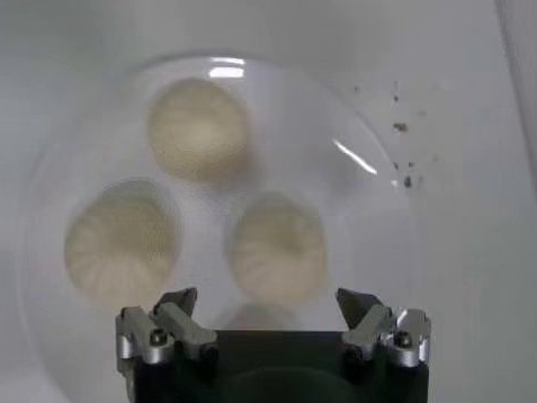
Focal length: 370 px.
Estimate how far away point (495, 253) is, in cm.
34.7
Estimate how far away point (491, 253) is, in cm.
34.7
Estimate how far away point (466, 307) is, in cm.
33.6
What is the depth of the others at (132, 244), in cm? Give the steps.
Physical size ≈ 8.5 cm
Edge pixels: (64, 244), (177, 244)
Size in the image = 177 - 64 = 113 px
Depth = focal length · physical size / size in the image = 370 · 8.5 / 113 = 27.8 cm
